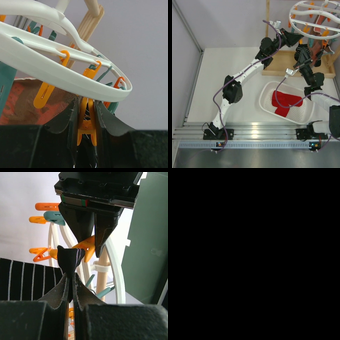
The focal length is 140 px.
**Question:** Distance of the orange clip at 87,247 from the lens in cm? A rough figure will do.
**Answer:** About 18 centimeters from the camera.

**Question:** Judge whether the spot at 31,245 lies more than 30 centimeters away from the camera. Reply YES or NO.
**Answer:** YES

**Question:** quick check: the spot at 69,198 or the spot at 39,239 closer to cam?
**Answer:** The nearer one is the spot at 69,198.

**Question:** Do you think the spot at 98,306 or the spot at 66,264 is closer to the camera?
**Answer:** the spot at 98,306

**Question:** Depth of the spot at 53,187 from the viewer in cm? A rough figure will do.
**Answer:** Its depth is about 47 centimeters.

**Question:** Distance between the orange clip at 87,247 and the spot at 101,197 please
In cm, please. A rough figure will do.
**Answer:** About 7 centimeters, straight-line.

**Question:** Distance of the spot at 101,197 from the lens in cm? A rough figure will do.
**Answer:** It's roughly 12 centimeters from the lens.

